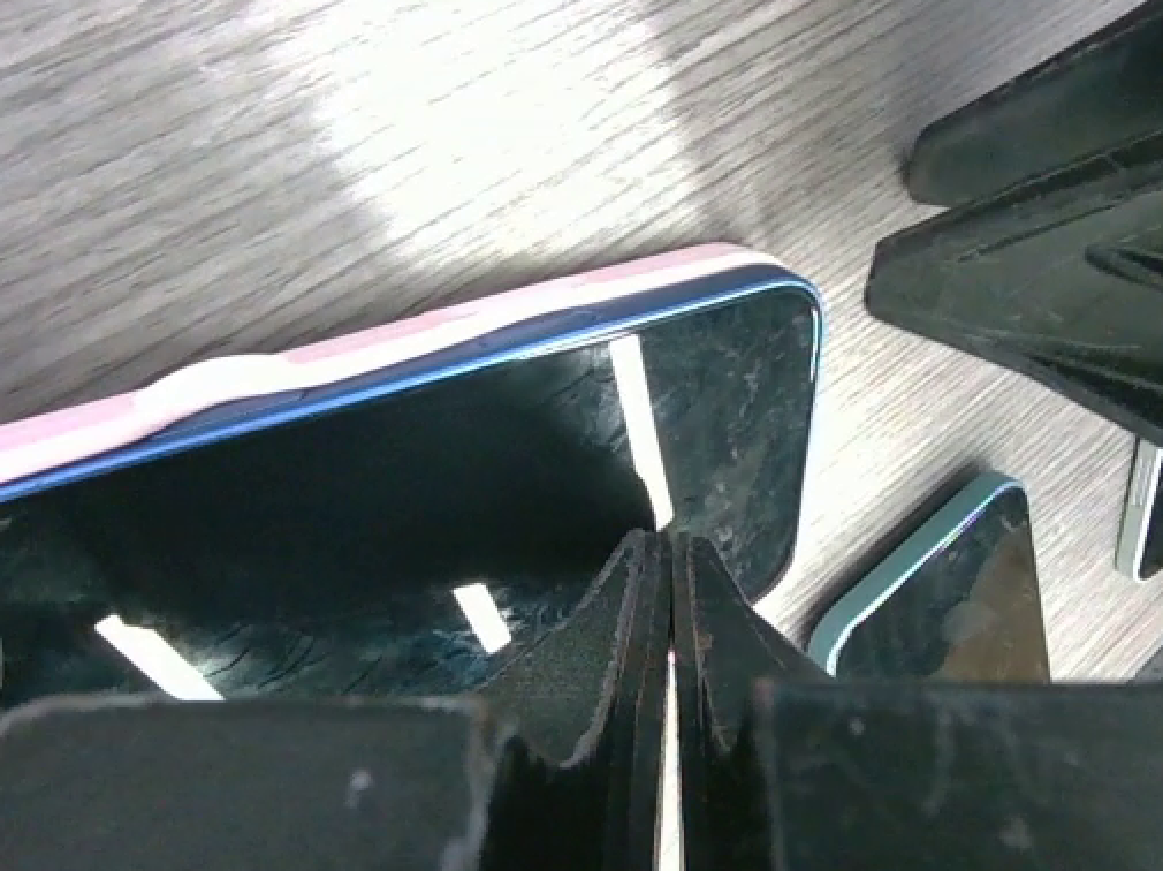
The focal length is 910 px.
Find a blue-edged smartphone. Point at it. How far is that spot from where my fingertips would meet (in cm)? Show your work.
Where the fingertips would meet: pixel (663, 547), depth ≈ 14.9 cm
Blue-edged smartphone: pixel (371, 533), depth ≈ 12.2 cm
Ahead = object depth − fingertip depth = 12.2 − 14.9 = -2.7 cm
Right of the fingertips ≈ -3.9 cm
Down from the fingertips ≈ -0.5 cm
Distance = √(ahead² + right² + down²) = √((-2.7)² + (-3.9)² + (-0.5)²) = 4.8 cm
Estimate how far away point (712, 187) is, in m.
0.151
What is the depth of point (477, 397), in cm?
12.1
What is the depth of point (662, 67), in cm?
13.8
